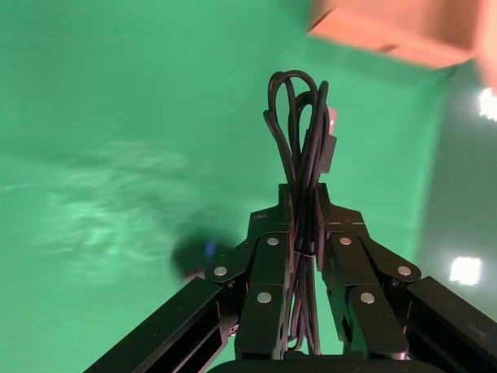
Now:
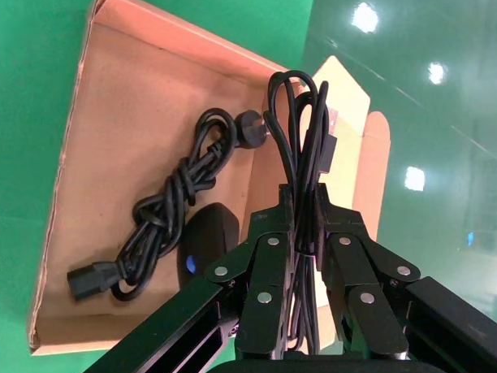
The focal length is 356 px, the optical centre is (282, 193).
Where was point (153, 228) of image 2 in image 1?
out of view
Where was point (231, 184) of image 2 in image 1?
out of view
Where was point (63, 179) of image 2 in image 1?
out of view
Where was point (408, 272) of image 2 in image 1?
on the gripper
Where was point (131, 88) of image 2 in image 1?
out of view
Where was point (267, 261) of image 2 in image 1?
on the gripper
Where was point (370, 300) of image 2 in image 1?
on the gripper
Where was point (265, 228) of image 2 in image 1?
on the gripper
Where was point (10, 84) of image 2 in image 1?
out of view
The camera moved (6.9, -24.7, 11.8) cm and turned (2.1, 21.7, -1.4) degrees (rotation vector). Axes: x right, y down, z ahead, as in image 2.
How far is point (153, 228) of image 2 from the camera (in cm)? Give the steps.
Match in image 1: out of view, so can't triangulate
Depth by eye ≈ 28.9 cm
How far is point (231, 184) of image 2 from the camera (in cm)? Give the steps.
Match in image 1: out of view, so can't triangulate
Depth by eye ≈ 34.8 cm
